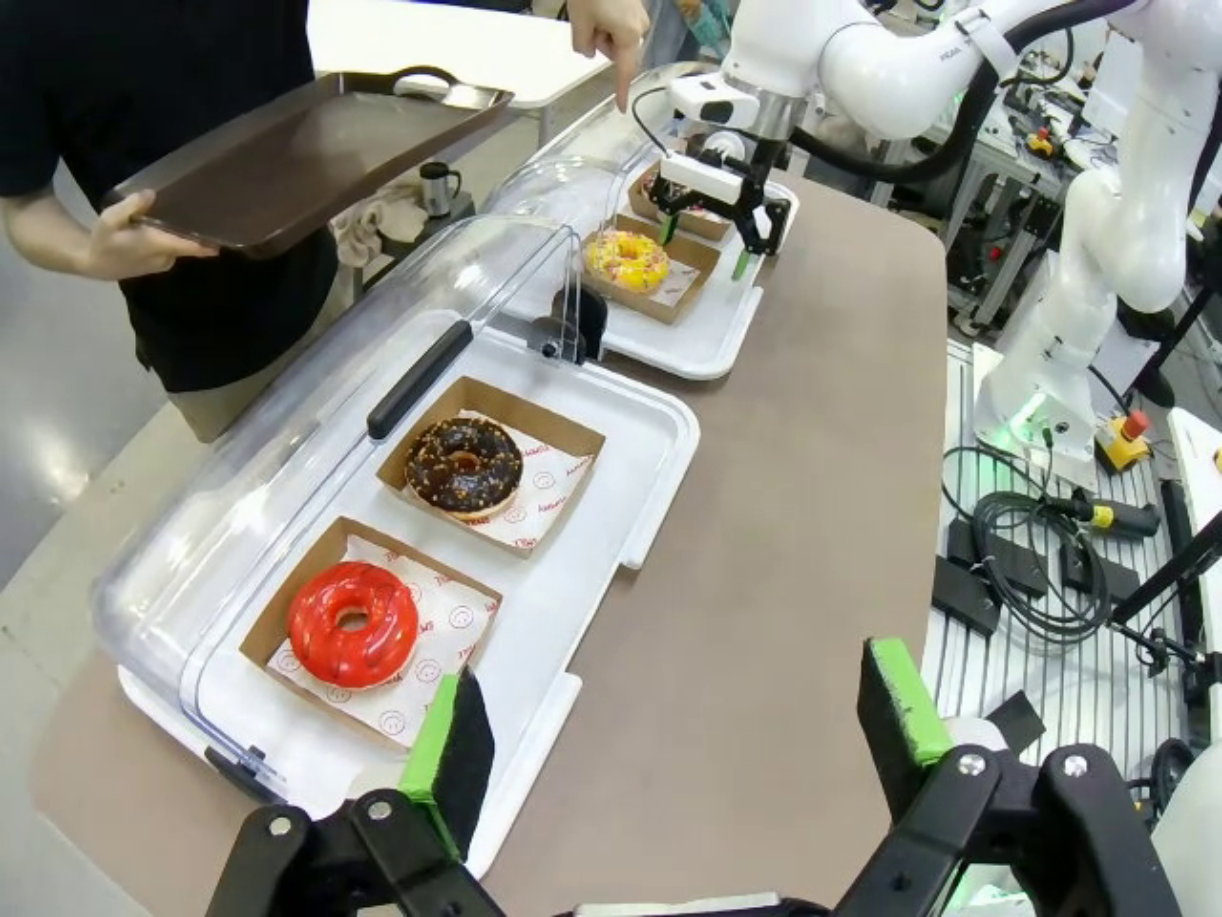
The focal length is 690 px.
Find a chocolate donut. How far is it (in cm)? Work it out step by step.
Position in the image: (464, 463)
Edges: (417, 441), (515, 490)
Apparent span = sqrt((515 - 417)^2 + (490 - 441)^2) = 110 px
Physical span ≈ 8.7 cm
Distance = focal length * physical span / apparent span = 690 * 8.7 / 110 = 54.6 cm
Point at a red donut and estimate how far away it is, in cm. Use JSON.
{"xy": [363, 658], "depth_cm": 42.1}
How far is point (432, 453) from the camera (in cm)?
52.9
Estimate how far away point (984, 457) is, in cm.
88.7
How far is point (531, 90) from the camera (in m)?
1.125
